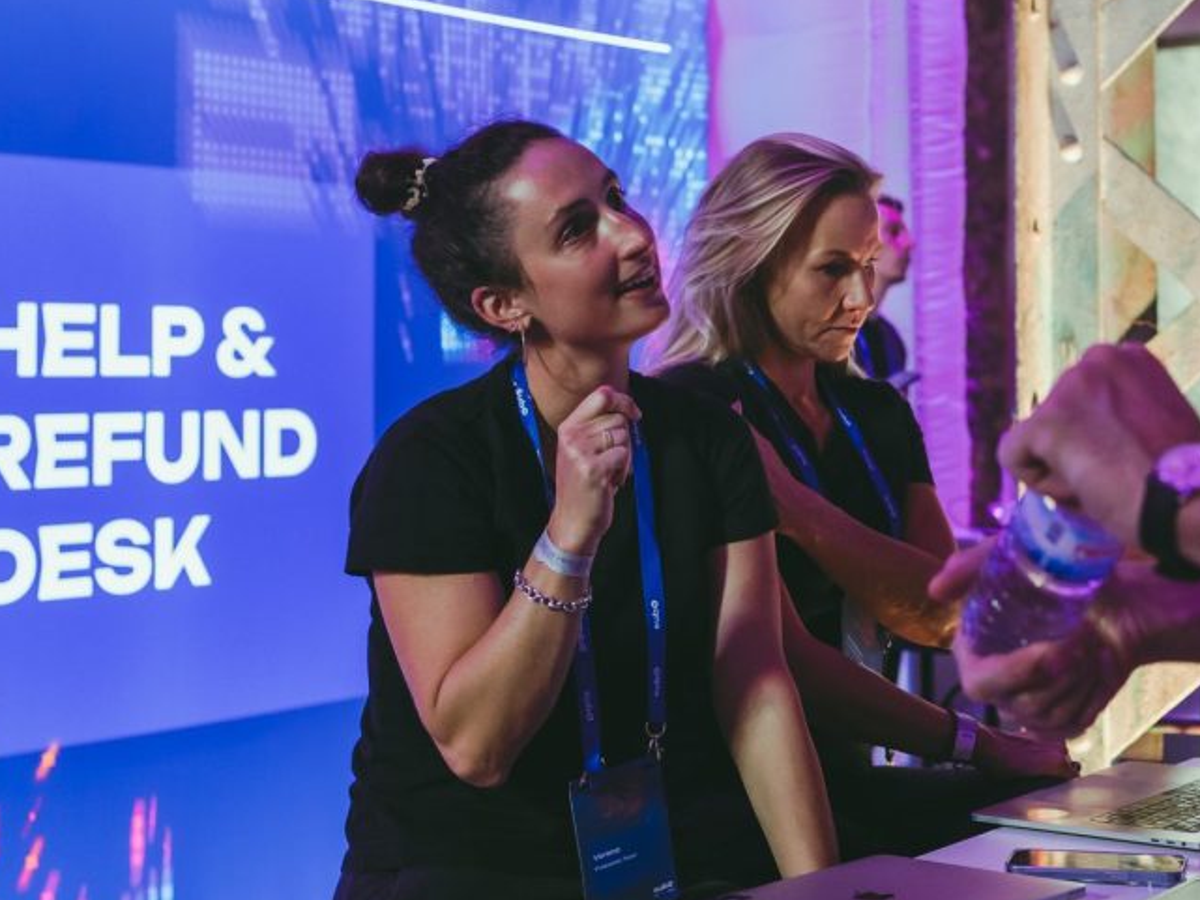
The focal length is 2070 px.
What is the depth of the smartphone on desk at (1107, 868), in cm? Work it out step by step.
Edge pixels: (1006, 863), (1186, 871)
Actual size ≈ 15.1 cm
Size in the image = √((1186 − 1006)² + (871 − 863)²) = 180 px
Distance from the camera = focal length × actual size ÷ size in the image = 2070 × 15.1 ÷ 180 = 173.7 cm
